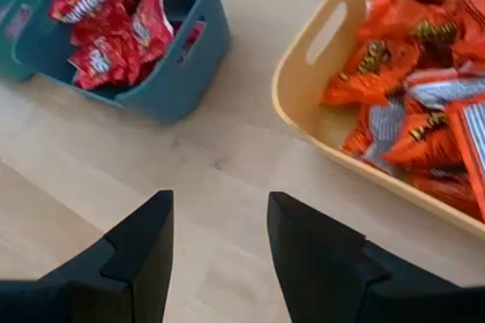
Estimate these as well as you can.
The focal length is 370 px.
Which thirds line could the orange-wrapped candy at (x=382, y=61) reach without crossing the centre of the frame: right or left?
Right
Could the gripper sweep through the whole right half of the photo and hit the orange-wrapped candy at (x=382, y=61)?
Yes
